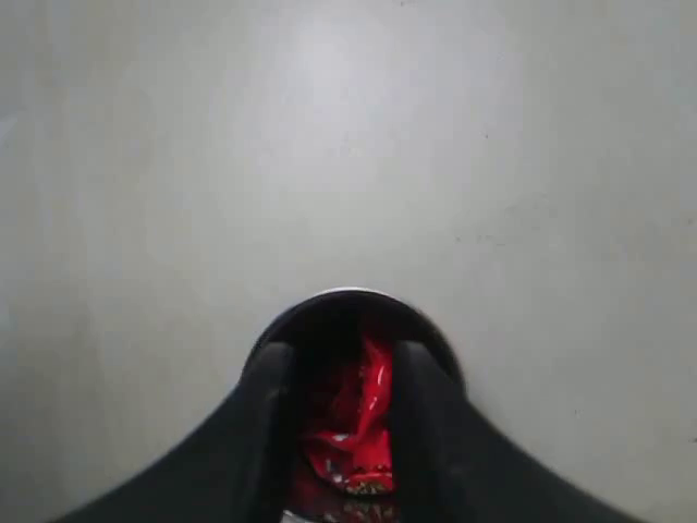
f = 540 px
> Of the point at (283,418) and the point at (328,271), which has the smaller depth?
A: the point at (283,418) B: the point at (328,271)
A
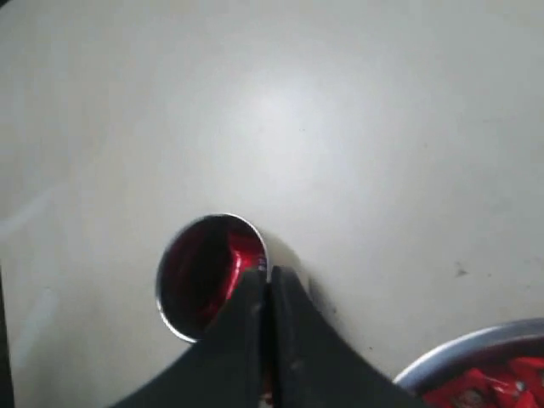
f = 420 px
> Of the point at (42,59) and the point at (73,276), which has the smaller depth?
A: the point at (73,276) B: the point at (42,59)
A
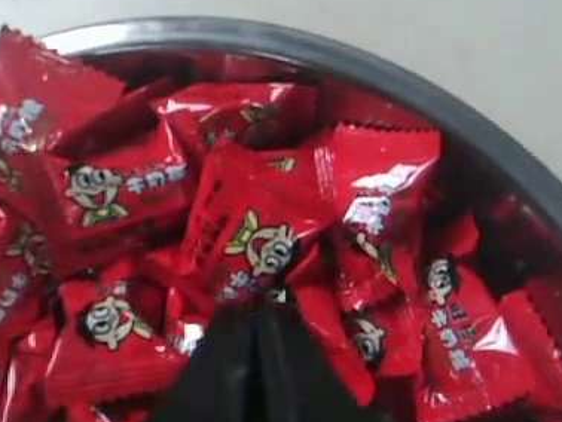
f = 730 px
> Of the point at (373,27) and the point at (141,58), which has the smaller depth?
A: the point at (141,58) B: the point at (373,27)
A
